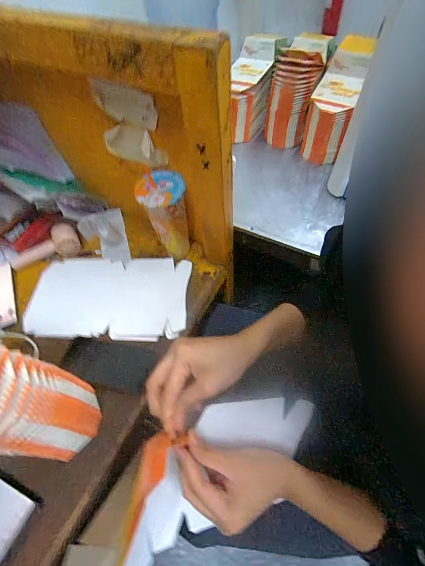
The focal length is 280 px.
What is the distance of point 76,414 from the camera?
0.41 meters

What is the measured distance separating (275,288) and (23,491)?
563mm

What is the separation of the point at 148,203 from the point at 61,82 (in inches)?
8.71

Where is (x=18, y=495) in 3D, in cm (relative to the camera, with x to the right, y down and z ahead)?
(-27.9, 30.5, 40.3)

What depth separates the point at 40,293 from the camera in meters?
0.60

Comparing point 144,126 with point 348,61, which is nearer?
point 144,126

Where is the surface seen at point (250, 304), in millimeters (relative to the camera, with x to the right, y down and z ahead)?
(89, 50, 649)

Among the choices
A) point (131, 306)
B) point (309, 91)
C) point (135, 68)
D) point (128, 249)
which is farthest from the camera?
point (309, 91)

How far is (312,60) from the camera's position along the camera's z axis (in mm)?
673

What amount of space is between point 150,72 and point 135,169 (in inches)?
8.07

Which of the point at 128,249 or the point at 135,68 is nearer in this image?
the point at 135,68

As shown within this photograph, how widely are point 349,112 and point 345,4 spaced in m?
1.79

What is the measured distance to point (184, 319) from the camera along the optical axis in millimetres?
535

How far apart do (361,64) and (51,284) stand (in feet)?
2.94

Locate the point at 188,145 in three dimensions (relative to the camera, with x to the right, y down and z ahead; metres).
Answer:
(-0.036, -0.209, 0.426)

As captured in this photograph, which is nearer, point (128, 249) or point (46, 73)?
point (46, 73)

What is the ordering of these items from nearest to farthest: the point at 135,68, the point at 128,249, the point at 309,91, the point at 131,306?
the point at 135,68, the point at 131,306, the point at 128,249, the point at 309,91

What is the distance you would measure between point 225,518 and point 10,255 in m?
0.65

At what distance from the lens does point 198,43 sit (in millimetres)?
297

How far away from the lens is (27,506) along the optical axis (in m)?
0.40

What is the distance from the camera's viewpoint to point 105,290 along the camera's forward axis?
0.58 meters

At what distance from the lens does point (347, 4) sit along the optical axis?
172.8cm

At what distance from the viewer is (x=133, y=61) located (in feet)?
1.13
